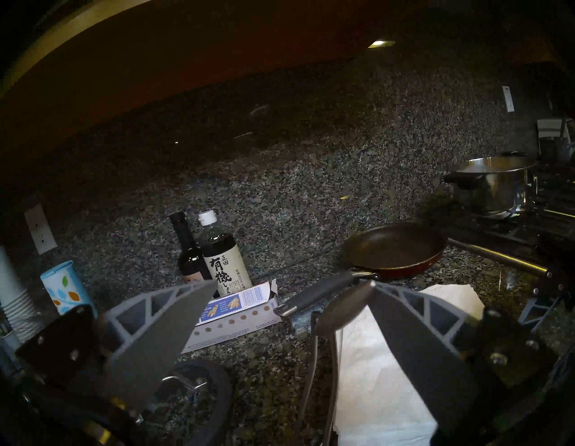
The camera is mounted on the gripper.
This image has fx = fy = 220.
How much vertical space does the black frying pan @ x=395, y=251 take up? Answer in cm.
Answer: 6.5 centimeters
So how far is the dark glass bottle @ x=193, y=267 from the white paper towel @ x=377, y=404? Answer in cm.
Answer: 37.2 centimeters
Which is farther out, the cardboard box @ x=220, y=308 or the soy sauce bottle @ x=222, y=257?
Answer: The soy sauce bottle
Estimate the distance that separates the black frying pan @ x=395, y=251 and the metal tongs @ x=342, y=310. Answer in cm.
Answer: 40.0 centimeters
